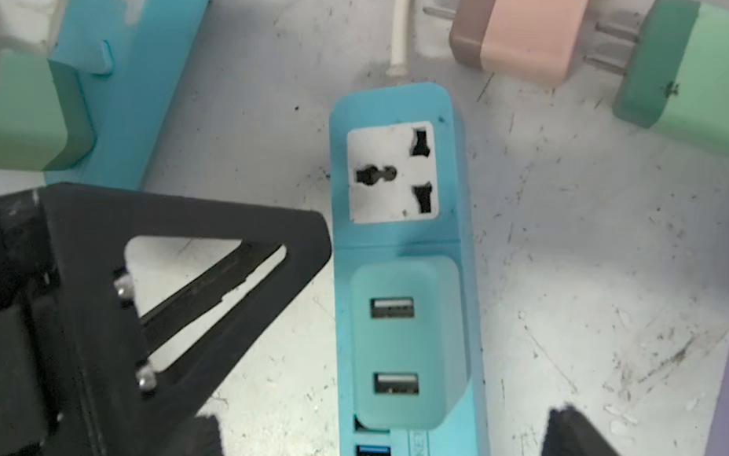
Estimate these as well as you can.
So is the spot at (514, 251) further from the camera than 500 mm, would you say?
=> no
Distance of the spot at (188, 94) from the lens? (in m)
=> It's roughly 0.261 m from the lens.
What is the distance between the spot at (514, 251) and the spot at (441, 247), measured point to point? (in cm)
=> 3.9 cm
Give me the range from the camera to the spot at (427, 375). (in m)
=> Estimated at 0.146 m.
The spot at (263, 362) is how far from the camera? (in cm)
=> Somewhere near 24.5 cm.
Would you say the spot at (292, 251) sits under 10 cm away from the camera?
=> no
